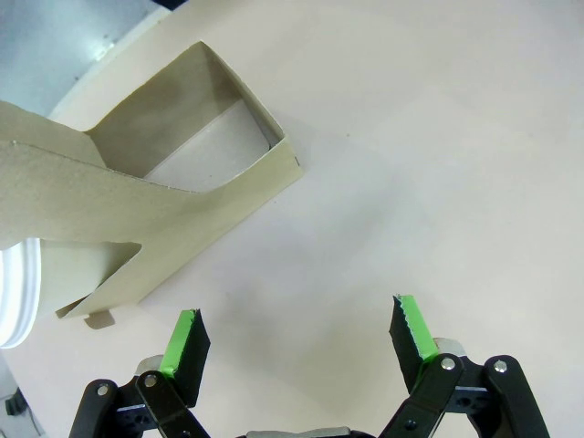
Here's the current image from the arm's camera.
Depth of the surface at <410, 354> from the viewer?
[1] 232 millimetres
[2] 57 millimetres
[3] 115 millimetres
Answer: [3]
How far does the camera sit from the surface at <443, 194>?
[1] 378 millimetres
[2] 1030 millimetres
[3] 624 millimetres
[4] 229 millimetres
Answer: [4]
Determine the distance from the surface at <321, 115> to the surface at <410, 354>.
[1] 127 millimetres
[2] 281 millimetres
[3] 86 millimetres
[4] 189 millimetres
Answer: [4]
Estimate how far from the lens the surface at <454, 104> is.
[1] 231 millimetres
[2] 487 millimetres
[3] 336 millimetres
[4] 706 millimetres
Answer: [1]
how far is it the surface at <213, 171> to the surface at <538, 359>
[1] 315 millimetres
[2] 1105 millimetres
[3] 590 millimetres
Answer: [1]
